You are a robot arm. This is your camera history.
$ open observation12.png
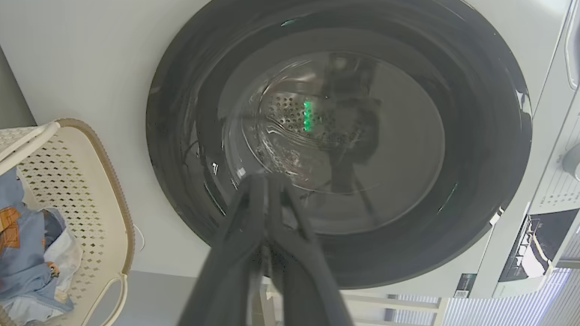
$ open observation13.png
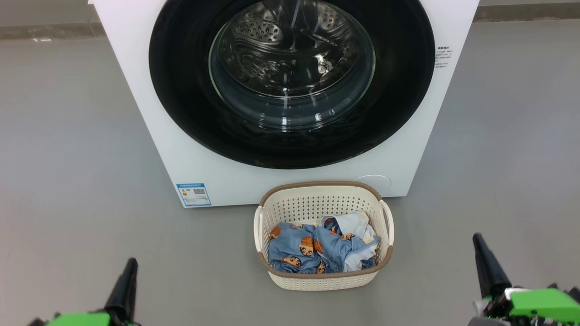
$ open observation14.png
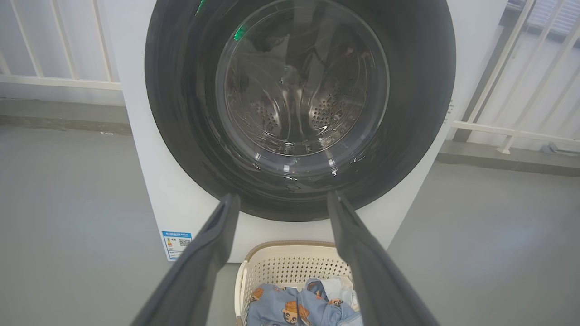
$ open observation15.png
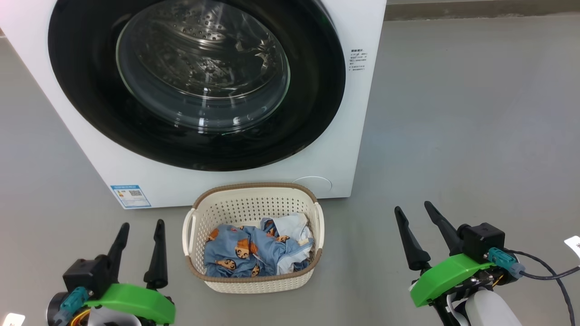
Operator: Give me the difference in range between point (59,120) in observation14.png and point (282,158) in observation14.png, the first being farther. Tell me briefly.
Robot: Just about 0.556 metres.
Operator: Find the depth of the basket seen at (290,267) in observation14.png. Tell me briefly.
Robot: 0.535 metres, roughly.
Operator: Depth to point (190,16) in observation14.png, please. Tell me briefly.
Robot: Its depth is about 0.281 metres.
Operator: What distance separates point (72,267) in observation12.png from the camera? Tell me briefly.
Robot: Roughly 0.554 metres.
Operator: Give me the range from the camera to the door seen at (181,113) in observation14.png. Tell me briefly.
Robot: 0.347 metres.
